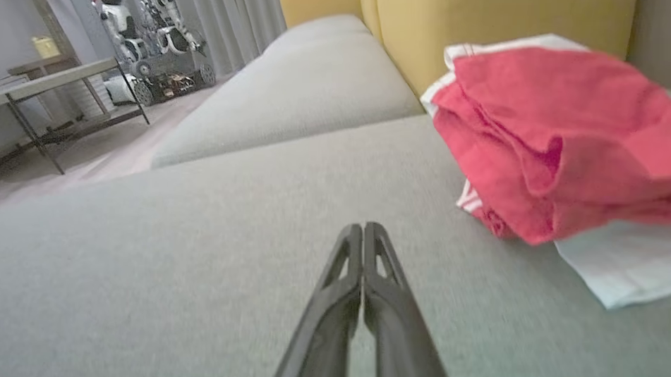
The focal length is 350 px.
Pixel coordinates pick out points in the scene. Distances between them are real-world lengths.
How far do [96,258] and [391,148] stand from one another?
29.0 cm

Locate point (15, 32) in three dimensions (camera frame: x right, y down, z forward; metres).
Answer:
(-2.336, -1.143, 2.640)

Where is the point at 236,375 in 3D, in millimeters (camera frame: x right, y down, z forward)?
(-53, 101, 184)

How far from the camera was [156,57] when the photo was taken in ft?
10.575

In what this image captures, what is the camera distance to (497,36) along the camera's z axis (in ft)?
1.692

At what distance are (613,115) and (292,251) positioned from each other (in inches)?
9.46

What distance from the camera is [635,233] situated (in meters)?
0.192

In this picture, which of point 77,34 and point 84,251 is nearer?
point 84,251

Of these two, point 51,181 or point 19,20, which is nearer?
point 51,181

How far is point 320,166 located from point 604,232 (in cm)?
24.8

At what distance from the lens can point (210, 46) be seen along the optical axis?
12.081ft

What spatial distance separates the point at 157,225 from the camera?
33.2 cm

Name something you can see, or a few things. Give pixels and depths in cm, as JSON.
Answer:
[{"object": "garment", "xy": [578, 137], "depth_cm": 15.6}, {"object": "low table", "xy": [27, 90], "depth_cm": 182.2}]

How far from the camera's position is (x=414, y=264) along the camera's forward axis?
0.216m

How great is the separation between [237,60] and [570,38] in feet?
12.146

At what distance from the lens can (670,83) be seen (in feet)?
1.552

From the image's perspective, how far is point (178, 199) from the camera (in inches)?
14.72

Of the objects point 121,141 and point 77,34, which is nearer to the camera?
point 121,141
